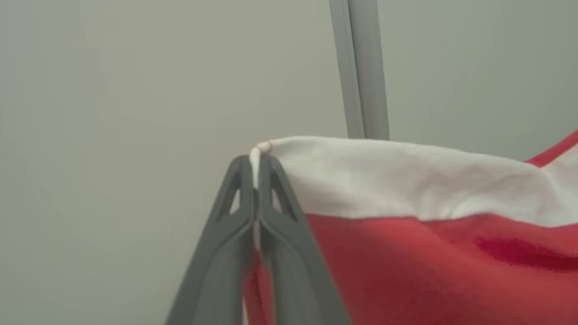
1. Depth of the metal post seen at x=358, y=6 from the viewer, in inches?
~19.1 in
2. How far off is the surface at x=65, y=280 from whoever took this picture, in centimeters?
~38.5 cm
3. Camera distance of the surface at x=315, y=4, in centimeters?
~45.3 cm
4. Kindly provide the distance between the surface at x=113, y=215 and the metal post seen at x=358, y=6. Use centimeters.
~40.8 cm
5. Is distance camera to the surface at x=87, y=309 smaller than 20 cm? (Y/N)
N
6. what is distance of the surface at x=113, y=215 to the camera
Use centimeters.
~39.4 cm
